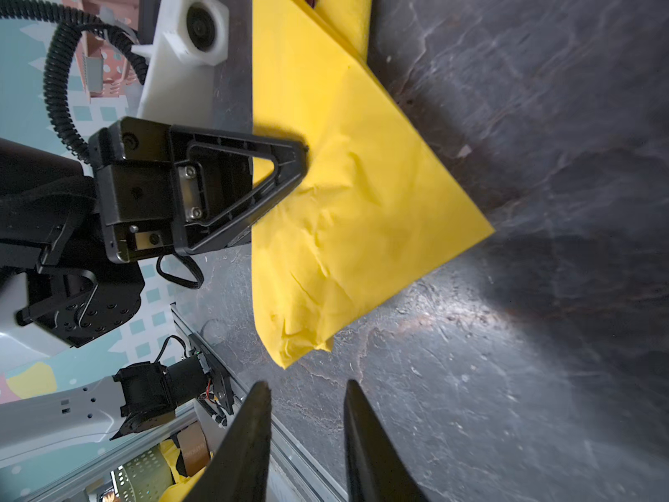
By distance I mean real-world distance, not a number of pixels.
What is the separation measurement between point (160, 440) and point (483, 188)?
0.909m

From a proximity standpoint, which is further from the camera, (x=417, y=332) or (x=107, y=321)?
(x=107, y=321)

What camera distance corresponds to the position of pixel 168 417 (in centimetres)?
39.5

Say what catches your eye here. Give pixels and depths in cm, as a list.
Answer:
- paper napkin (346, 218): 10.8 cm

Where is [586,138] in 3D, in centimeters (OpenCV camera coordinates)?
(6.6, -2.8, 8.0)

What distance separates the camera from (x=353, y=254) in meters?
0.108

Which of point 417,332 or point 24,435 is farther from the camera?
point 24,435

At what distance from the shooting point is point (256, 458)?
0.073 m

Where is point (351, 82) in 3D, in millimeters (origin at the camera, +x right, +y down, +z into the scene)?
(6, -61, 106)

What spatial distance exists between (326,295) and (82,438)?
1.341 ft

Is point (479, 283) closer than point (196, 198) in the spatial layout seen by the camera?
Yes

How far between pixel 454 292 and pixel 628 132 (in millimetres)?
65

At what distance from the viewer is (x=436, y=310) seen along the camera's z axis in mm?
125

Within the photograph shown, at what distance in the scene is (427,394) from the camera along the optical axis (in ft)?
0.462

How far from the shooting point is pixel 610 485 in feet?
0.317

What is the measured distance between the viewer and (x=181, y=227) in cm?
14.7

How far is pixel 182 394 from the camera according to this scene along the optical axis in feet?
1.375

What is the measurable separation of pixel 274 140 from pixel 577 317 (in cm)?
12.4
